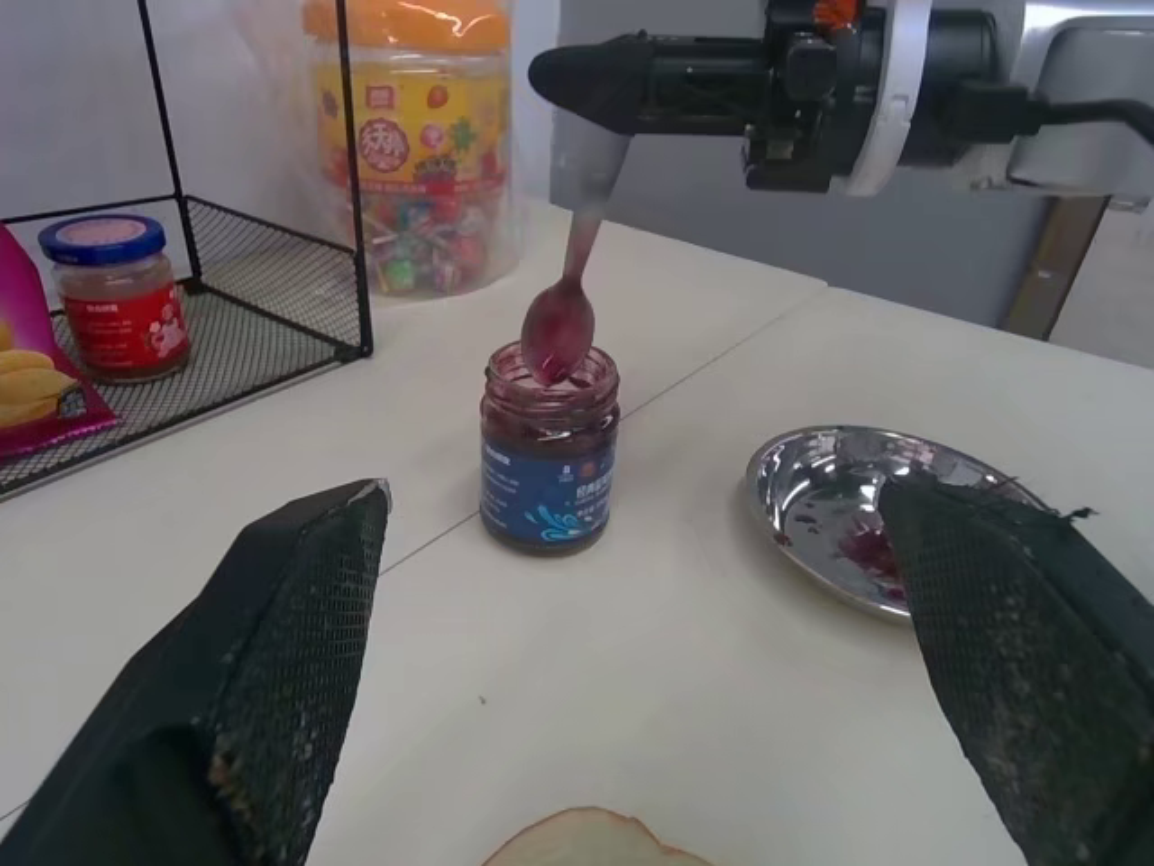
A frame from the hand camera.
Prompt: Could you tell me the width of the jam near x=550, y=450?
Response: ~5.3 cm

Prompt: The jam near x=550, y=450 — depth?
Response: ~27.2 cm

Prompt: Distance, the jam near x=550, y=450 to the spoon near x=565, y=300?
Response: ~5.6 cm

